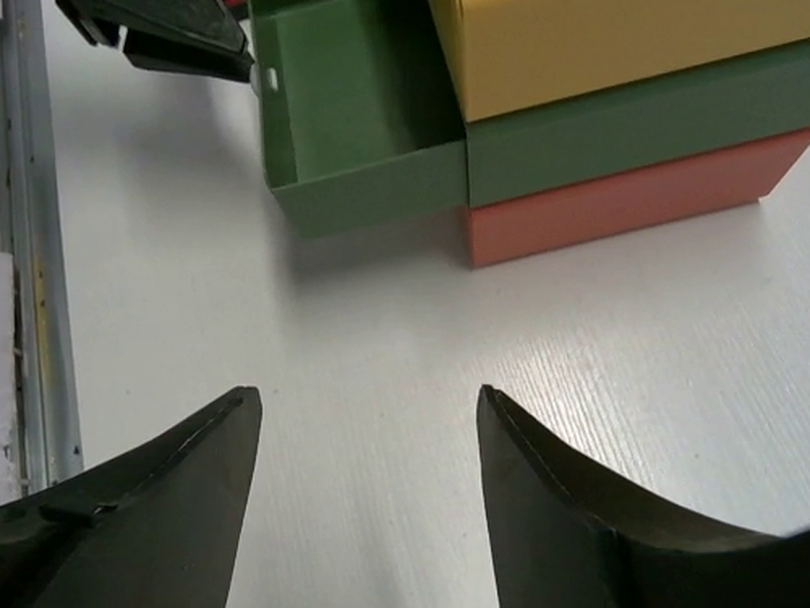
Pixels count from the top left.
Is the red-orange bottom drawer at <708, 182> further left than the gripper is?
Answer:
no
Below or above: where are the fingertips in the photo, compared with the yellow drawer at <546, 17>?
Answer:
below
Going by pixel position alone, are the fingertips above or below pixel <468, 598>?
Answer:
above
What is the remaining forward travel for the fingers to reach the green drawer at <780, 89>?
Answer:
20.4 centimetres
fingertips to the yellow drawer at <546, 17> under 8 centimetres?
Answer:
no
